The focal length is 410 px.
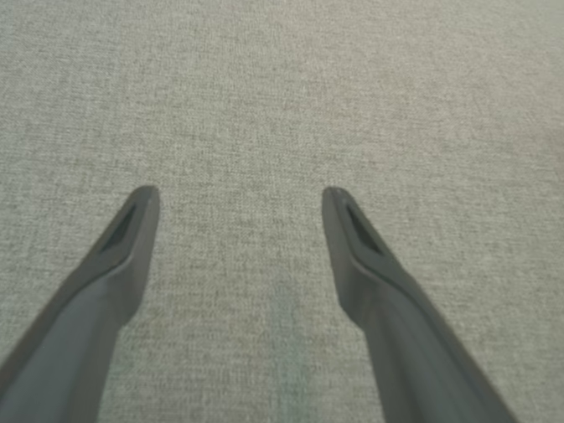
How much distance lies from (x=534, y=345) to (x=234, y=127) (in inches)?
4.81

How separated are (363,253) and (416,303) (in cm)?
1.5

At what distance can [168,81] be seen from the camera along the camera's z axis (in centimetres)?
16.0

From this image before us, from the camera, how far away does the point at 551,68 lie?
9.42 inches

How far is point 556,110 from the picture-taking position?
214mm

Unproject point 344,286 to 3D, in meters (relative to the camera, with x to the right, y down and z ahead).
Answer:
(0.013, 0.016, 0.092)

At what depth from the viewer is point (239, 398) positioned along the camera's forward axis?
11.0cm

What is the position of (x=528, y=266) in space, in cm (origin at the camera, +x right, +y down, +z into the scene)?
(8.5, 1.9, 15.5)

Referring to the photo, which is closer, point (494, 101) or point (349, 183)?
point (349, 183)

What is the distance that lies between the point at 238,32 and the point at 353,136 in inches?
3.03

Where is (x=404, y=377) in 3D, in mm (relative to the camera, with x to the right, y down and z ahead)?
(20, 27, 71)

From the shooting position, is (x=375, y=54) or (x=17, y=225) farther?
(x=375, y=54)

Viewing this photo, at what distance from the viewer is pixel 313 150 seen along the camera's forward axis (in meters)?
0.158

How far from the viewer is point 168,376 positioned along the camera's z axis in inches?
4.22

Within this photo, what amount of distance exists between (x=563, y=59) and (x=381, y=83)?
13.6 centimetres

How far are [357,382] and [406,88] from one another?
133mm

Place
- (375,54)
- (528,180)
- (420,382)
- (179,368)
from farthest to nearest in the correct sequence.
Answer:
(375,54), (528,180), (179,368), (420,382)

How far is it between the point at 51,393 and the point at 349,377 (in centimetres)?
8.3

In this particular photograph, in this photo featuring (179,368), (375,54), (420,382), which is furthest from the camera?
(375,54)

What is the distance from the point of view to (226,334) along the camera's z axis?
0.116 m

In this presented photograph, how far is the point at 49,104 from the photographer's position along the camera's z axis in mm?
139

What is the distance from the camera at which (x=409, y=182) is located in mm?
162

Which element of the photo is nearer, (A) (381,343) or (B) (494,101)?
(A) (381,343)
